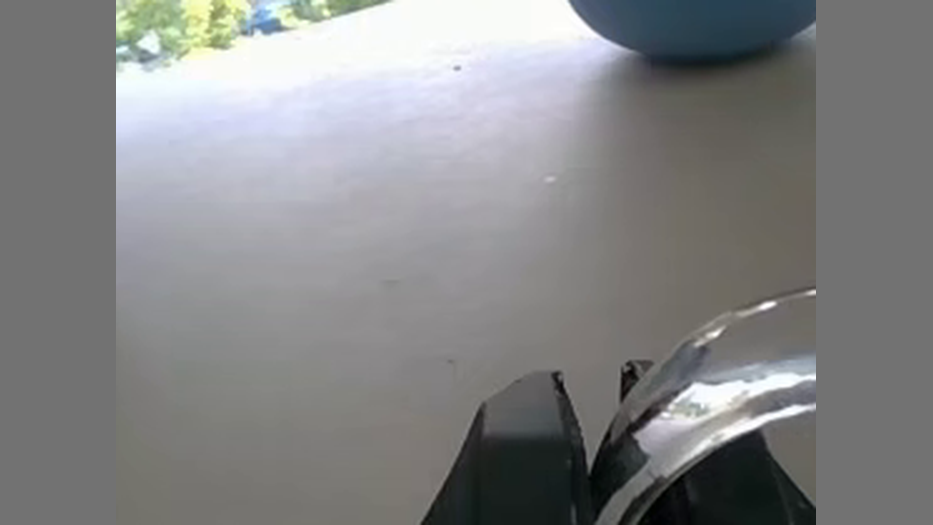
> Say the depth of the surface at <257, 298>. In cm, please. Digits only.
28
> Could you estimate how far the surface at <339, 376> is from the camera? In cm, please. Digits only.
23
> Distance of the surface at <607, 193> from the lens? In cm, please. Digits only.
31
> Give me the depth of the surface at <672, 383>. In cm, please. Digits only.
8
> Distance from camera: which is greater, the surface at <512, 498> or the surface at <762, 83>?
surface at <762, 83>
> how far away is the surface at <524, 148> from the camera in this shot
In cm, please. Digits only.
35
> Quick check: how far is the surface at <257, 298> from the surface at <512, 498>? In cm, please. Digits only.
21
